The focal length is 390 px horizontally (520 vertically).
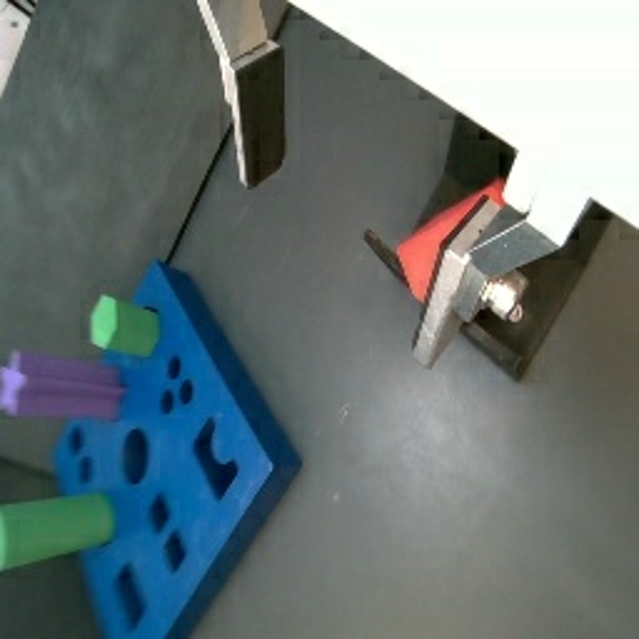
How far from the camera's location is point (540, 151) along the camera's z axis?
0.068m

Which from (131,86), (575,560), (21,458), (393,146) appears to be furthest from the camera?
(21,458)

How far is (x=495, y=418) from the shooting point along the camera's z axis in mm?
293

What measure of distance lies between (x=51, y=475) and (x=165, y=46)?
435 mm

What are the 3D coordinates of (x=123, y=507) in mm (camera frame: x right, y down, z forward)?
(-193, 143, 398)

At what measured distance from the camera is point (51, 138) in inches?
16.73

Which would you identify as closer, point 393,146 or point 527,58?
point 527,58

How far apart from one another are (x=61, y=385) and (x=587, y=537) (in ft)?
1.430

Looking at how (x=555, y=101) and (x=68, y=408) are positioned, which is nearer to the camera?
(x=555, y=101)

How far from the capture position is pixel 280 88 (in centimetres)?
15.7

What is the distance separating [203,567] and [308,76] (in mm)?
384

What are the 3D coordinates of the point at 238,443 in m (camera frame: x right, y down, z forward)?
(-0.064, 0.079, 0.340)

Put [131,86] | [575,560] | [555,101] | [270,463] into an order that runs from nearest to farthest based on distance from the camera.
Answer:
[555,101] → [575,560] → [270,463] → [131,86]

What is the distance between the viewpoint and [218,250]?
0.452 meters

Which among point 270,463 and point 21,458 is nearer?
point 270,463

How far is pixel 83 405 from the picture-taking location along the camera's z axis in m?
0.390

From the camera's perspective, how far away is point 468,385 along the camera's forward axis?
12.00 inches

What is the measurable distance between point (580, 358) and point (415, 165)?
0.176m

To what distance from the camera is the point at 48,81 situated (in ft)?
1.352

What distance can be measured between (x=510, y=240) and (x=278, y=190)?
1.146ft

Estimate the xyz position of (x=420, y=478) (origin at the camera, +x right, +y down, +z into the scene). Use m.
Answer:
(0.087, 0.094, 0.313)

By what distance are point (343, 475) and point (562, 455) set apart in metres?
0.168

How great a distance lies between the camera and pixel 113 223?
45.9 cm
